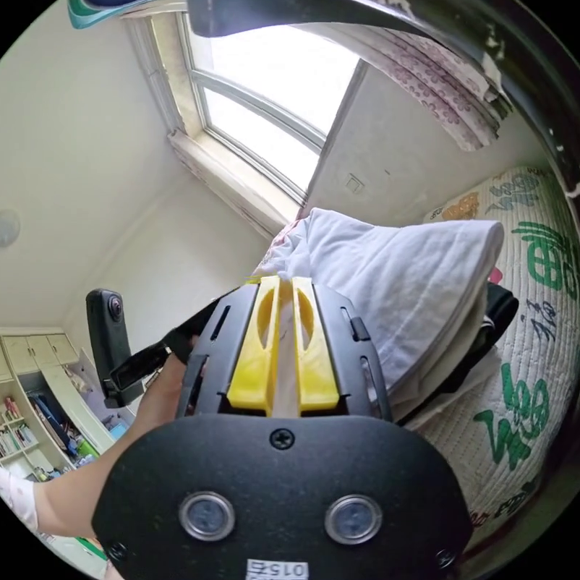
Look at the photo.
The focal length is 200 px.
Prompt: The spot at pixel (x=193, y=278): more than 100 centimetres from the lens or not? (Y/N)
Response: Y

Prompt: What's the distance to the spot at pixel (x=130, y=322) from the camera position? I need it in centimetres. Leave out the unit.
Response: 267.0

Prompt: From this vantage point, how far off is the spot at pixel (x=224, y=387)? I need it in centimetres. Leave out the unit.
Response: 6.3

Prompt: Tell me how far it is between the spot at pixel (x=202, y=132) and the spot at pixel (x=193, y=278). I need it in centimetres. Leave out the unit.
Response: 221.9

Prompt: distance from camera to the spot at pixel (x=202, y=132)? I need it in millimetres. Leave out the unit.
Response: 2224

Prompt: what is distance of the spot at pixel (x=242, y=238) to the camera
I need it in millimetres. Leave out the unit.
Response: 3146

